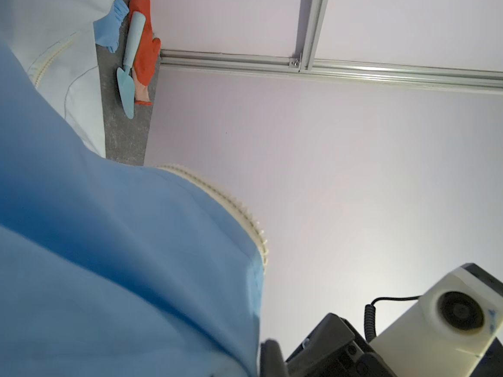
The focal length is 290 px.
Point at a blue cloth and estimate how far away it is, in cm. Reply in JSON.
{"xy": [107, 27], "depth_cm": 46.9}
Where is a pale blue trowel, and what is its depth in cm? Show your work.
Position in the image: (136, 25)
Opposite edges: (123, 107), (135, 12)
Size in pixels = √((135 − 123)² + (107 − 12)²) = 96 px
True size ≈ 17.7 cm
Distance = focal length × true size / size in pixels = 290 × 17.7 / 96 = 53.5 cm
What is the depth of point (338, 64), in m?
0.746
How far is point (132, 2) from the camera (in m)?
0.587
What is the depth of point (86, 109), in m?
0.438
